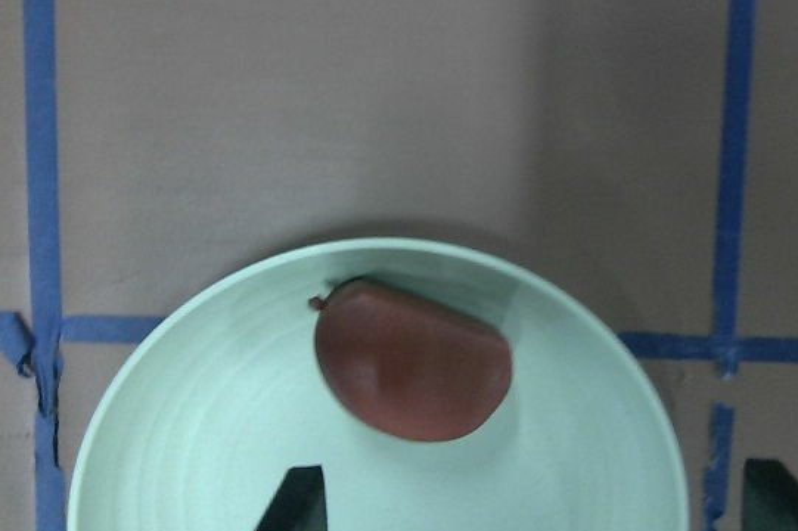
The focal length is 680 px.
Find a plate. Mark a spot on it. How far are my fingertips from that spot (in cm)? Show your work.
Where the fingertips would meet: pixel (529, 482), depth ≈ 16.0 cm
Plate: pixel (562, 493), depth ≈ 24.6 cm
Forward = object depth - fingertip depth = 24.6 - 16.0 = 8.6 cm
Right of the fingertips ≈ 1.9 cm
Down from the fingertips ≈ 3.5 cm
Distance = √(forward² + right² + down²) = √(8.6² + 1.9² + 3.5²) = 9.5 cm
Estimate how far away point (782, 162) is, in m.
0.25
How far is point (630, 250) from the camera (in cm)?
24.6
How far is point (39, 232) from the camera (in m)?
0.23
